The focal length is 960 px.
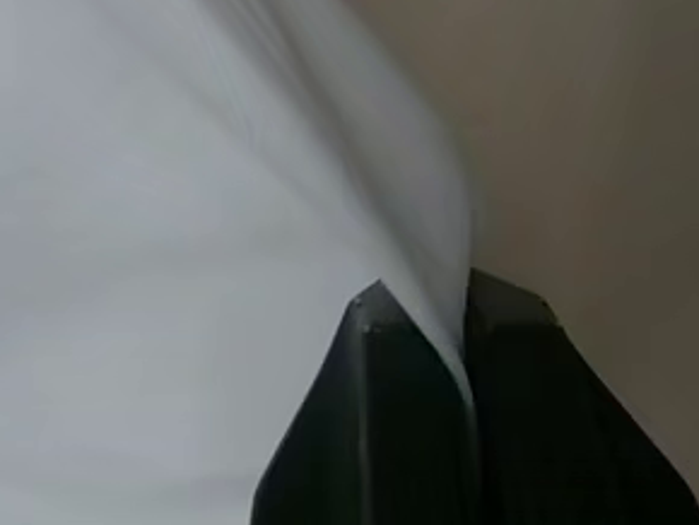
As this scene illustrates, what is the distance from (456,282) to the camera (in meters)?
0.08

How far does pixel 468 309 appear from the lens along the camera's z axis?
0.261ft

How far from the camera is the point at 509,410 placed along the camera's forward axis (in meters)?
0.07

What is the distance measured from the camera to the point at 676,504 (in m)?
0.07

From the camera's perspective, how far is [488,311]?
7.9 cm

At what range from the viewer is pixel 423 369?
7.1cm

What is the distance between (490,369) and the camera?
7.3 centimetres
